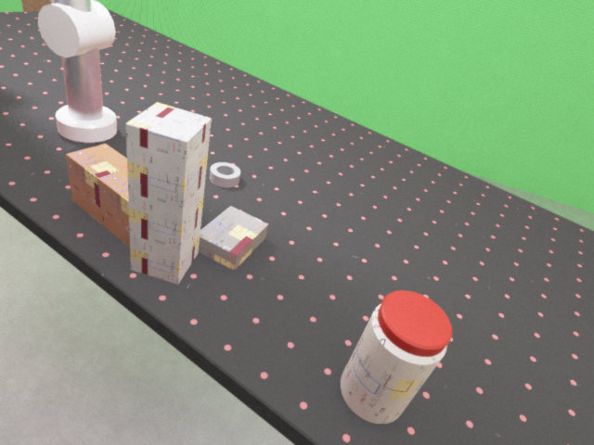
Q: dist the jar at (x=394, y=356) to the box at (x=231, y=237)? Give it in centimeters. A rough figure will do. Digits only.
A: 29
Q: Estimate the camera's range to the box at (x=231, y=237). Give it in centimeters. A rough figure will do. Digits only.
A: 56
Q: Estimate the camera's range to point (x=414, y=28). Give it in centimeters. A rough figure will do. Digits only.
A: 258
